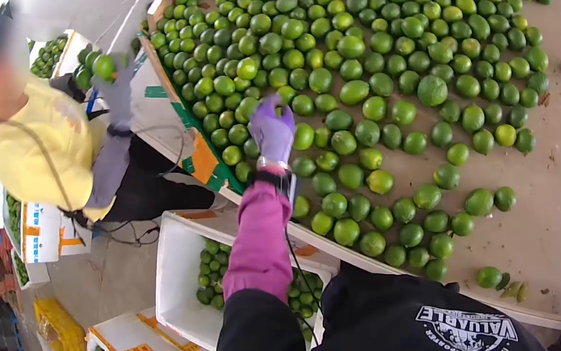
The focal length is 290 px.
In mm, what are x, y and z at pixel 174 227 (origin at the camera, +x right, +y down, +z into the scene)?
(-352, 176, 898)

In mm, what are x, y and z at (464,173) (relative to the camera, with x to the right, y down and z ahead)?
(401, 7, 547)

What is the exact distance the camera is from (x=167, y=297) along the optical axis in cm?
95.1

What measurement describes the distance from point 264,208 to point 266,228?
3.1 cm

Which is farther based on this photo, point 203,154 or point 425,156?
point 203,154

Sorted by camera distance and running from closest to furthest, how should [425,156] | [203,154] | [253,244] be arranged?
[253,244]
[425,156]
[203,154]

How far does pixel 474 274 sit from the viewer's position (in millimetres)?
514

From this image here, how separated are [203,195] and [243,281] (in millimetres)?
1499

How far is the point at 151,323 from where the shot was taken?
1.196 meters

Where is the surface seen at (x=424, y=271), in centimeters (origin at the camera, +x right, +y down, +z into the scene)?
(29.1, 21.5, 53.9)

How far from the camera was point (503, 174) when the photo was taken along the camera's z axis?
0.508 m

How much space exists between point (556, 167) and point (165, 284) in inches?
48.59

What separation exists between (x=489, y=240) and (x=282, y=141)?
0.496m

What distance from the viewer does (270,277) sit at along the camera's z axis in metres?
0.382

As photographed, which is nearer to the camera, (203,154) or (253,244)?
(253,244)

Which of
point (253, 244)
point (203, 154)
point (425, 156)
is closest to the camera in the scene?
point (253, 244)

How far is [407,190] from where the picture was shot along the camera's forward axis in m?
0.597

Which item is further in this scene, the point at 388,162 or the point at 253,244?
the point at 388,162

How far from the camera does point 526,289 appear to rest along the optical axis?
45.7 cm

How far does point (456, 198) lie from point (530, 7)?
1.936 ft

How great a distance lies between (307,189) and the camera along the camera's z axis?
64.4 centimetres

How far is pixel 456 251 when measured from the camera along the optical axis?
0.535 meters

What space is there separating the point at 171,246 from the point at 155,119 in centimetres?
41.4
